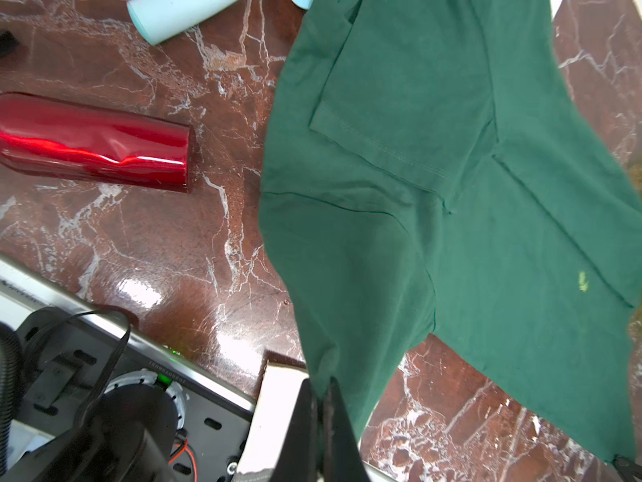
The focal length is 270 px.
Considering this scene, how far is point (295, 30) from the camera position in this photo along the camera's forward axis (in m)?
0.244

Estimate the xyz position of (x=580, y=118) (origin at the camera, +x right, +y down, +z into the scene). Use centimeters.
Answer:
(32.1, -14.2, 33.5)

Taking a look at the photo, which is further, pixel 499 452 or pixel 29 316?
pixel 499 452

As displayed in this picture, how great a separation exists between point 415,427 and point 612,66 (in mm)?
542

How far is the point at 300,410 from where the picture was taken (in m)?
0.077

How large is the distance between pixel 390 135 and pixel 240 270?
18.9cm

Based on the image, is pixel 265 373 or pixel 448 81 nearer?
pixel 265 373

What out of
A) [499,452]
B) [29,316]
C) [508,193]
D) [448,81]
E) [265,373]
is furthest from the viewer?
[499,452]

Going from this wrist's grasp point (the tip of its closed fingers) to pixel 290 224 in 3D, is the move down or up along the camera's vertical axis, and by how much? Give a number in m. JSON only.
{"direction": "up", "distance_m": 0.064}

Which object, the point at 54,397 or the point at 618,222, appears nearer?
the point at 54,397

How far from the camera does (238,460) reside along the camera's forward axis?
246mm

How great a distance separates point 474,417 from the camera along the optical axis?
0.346 metres

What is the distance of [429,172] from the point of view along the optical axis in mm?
282

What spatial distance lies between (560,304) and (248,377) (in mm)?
410

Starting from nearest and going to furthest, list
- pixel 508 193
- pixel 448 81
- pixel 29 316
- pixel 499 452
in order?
pixel 29 316 < pixel 448 81 < pixel 508 193 < pixel 499 452

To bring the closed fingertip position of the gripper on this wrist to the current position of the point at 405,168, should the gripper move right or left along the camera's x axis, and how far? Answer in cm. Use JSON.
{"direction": "right", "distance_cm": 8.7}

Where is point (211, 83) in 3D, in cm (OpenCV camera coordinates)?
(-9.2, -12.3, 22.4)

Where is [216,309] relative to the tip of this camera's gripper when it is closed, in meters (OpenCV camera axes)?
(-0.090, 0.006, 0.143)

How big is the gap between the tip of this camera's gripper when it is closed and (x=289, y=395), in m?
0.184

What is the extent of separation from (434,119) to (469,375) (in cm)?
28.9

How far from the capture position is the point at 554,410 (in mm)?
364

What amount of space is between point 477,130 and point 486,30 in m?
0.092

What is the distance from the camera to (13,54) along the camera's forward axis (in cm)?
18.3

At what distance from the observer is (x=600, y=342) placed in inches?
15.34

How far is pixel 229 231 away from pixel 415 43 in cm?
24.8

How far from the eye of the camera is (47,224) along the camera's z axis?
0.196 metres

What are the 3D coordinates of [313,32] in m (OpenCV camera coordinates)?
(-0.006, -0.174, 0.240)
